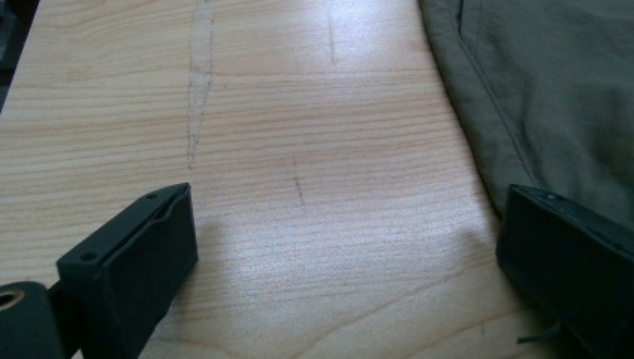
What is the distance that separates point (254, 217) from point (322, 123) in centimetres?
4.2

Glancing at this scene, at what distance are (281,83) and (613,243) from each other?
109 mm

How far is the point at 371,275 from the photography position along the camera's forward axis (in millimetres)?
96

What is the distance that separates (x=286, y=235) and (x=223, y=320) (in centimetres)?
3.0

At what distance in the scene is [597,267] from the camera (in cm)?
6.3

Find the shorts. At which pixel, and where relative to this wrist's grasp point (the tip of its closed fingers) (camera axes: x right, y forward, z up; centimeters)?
(554, 97), offset (7.5, 0.2, 3.7)

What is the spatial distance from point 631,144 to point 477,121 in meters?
0.044

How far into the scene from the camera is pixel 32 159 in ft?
0.370

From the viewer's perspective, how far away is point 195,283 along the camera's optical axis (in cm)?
9.5

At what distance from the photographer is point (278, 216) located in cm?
10.4

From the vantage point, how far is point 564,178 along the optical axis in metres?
0.101

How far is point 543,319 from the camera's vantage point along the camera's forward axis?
0.297 ft

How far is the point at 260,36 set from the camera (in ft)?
0.458

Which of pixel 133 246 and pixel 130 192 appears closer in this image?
pixel 133 246

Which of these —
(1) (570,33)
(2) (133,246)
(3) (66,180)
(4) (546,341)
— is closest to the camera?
(2) (133,246)

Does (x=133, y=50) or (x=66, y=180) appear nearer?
(x=66, y=180)

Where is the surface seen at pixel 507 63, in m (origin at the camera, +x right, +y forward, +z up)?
(0.073, 0.124, 0.045)

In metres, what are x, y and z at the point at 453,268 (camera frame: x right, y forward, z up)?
(0.041, 0.097, -0.027)
